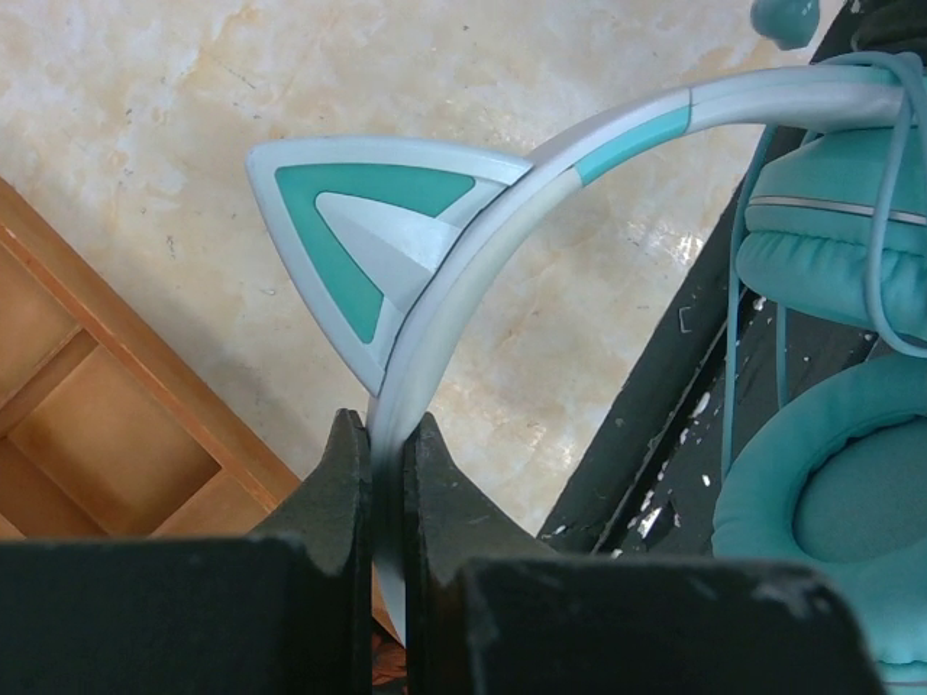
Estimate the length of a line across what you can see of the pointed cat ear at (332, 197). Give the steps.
Real span: about 3.9 cm
Edge pixels: (258, 147), (436, 268)
Apparent span = sqrt((436 - 258)^2 + (268 - 147)^2) = 215 px
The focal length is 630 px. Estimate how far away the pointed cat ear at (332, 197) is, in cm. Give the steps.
Depth = focal length * real span / apparent span = 630 * 3.9 / 215 = 11.4 cm
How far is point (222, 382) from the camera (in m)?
0.307
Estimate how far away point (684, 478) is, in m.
0.320
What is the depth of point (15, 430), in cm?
30.1
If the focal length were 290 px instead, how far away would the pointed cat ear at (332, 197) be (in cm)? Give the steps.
Depth = focal length * real span / apparent span = 290 * 3.9 / 215 = 5.3 cm
